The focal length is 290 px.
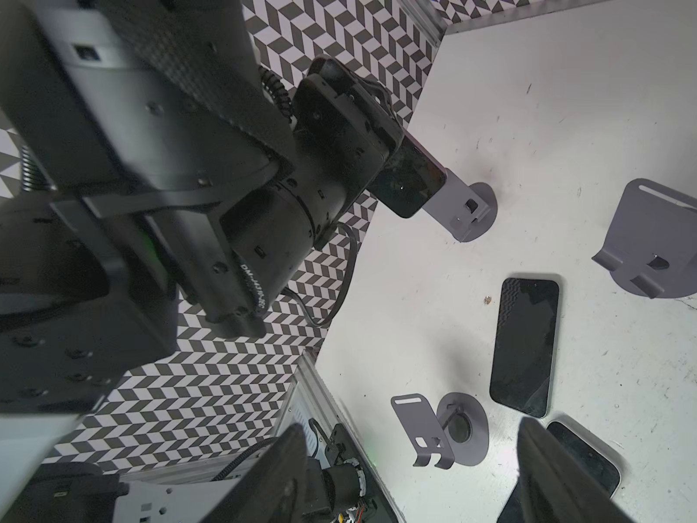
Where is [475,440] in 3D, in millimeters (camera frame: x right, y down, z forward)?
(162, 215, 339)

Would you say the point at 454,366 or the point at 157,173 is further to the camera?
the point at 454,366

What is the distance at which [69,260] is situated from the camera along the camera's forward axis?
0.416ft

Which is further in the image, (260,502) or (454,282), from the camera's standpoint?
(454,282)

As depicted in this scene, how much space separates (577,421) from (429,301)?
9.36 inches

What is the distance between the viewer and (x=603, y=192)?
27.9cm

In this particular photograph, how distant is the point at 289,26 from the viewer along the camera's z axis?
0.519m

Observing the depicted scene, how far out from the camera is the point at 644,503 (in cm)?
20.0

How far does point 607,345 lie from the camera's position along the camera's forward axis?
24.8 centimetres

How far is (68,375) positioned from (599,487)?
7.15 inches

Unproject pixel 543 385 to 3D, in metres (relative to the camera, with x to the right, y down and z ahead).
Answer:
(0.215, 0.128, 0.283)

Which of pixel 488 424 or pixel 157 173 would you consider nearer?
pixel 157 173

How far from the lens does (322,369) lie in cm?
65.7

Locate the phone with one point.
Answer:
(405,181)

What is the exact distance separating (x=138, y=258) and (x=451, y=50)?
1.981 feet

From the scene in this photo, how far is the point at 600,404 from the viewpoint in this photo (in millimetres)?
242

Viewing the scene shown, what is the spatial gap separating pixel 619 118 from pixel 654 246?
0.181 metres

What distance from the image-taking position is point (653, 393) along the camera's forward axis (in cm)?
21.1
